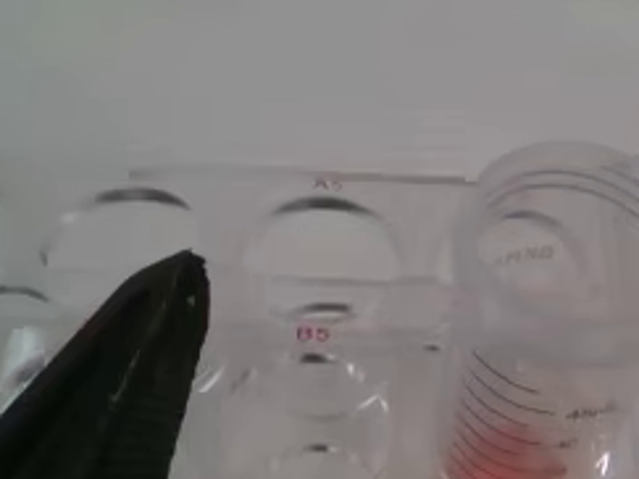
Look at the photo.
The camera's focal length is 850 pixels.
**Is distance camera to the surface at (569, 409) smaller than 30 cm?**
Yep.

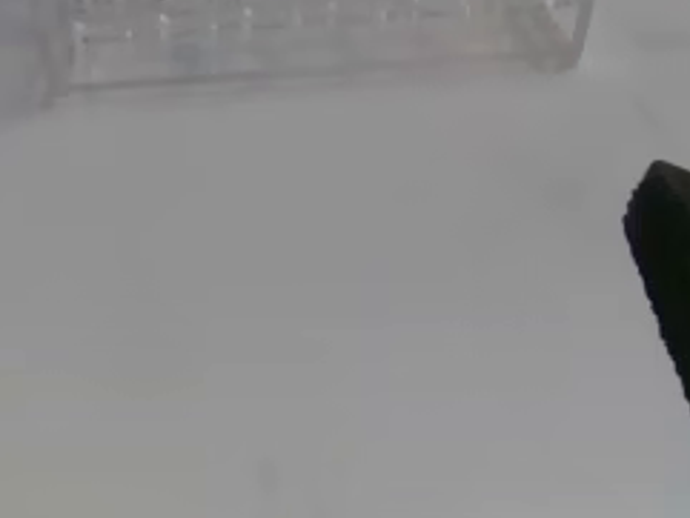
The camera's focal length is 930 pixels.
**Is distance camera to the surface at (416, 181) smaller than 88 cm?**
Yep.

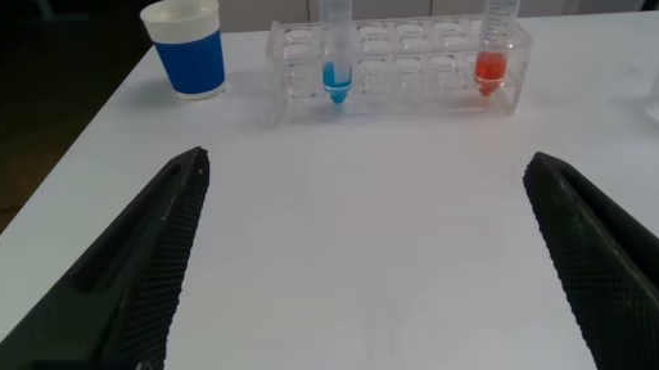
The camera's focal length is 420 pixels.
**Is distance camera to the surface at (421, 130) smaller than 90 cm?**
Yep.

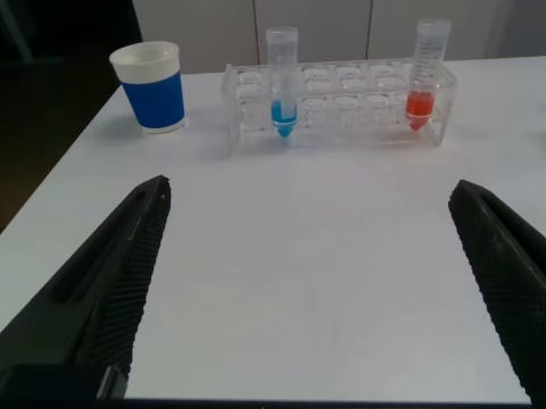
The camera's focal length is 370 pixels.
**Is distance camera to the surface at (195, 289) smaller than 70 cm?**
Yep.

